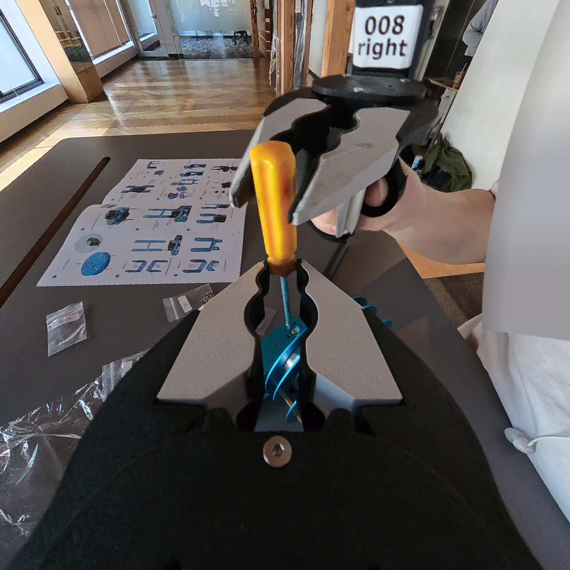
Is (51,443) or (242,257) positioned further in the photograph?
(242,257)

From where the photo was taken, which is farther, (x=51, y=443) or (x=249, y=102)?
(x=249, y=102)

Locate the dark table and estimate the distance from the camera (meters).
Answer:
(123,324), 0.300 meters

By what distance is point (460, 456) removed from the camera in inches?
2.07

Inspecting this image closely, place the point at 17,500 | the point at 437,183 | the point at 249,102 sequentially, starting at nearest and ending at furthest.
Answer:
the point at 17,500 < the point at 437,183 < the point at 249,102

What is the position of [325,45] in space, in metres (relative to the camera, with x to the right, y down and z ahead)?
(0.350, -2.066, 2.063)

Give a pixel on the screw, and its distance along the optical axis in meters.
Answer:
(295, 330), 0.204 meters

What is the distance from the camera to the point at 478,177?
91.48 inches

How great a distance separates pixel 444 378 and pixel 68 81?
23.194ft

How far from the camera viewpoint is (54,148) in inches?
25.48

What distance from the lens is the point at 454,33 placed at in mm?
3807

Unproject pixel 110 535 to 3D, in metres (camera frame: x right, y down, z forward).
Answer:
(-0.029, 0.042, 0.040)

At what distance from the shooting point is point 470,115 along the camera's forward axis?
232.5 cm

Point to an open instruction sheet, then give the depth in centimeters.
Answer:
(148, 240), 39.4 centimeters

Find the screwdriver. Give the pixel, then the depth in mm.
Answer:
(274, 200), 95 mm

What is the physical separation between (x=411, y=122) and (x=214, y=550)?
0.166 meters

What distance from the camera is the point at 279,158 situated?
8.5 cm

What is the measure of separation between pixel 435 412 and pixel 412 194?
0.228m

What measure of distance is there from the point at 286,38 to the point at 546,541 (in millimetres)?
5074

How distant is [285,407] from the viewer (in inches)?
9.51

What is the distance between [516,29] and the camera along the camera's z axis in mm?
1875
